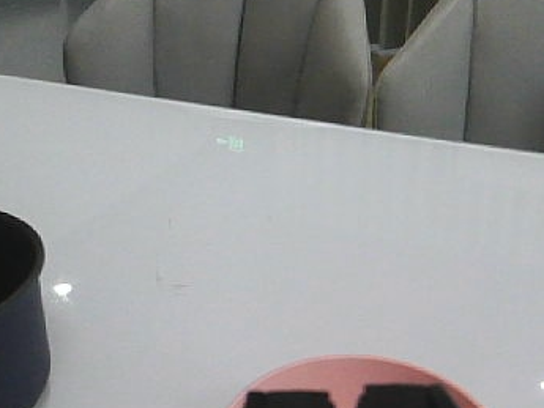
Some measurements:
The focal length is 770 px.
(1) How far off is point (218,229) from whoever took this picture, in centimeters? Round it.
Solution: 68 centimeters
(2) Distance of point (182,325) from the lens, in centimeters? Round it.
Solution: 55 centimeters
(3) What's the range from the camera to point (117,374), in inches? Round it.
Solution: 20 inches
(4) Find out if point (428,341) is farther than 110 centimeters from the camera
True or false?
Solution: false
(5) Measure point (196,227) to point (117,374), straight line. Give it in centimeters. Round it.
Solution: 21 centimeters
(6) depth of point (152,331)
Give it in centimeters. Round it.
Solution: 54 centimeters
